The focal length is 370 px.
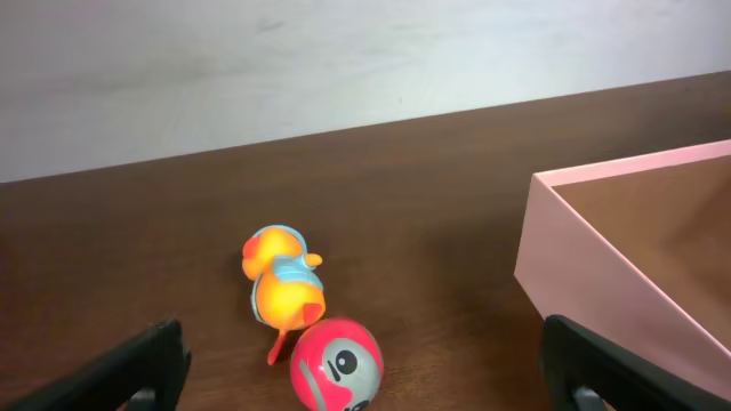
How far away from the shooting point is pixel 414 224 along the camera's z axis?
39.2 centimetres

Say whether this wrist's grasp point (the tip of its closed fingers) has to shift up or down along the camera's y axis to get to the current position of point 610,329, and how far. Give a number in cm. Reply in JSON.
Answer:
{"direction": "down", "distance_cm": 3.6}

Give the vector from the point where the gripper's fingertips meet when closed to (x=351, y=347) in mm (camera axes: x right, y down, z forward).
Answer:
(-9, 50, 124)

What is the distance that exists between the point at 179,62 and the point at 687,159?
0.600 meters

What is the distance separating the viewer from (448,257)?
34.6 cm

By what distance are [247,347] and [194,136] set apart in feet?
1.396

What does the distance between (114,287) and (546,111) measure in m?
0.634

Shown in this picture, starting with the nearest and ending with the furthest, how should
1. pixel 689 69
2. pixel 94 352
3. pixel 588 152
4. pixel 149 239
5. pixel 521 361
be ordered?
pixel 521 361
pixel 94 352
pixel 149 239
pixel 588 152
pixel 689 69

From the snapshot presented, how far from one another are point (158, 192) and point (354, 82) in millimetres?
332

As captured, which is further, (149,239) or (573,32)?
(573,32)

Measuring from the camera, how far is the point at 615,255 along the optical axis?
0.198 meters

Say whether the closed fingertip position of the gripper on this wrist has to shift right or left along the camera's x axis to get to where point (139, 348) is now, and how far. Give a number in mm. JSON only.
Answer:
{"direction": "left", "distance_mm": 47}

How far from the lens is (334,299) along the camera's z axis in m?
0.318

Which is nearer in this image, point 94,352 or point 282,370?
point 282,370

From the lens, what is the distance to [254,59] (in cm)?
55.1

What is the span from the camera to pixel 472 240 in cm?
36.2

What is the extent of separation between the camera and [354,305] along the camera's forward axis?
310mm

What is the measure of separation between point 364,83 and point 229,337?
0.437 metres

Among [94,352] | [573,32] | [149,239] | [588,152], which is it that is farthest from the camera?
[573,32]

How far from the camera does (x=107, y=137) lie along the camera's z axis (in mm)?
577

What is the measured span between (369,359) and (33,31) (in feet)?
2.012

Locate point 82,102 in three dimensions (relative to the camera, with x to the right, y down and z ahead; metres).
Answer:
(-0.423, -0.155, 0.544)

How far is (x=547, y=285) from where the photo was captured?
26.8cm

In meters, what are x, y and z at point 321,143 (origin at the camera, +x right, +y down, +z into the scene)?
(-0.072, -0.100, 0.586)

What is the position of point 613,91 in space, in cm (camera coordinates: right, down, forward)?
(42.9, -20.0, 64.0)

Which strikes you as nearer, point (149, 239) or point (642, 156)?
point (642, 156)

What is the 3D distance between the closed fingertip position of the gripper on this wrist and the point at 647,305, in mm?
165
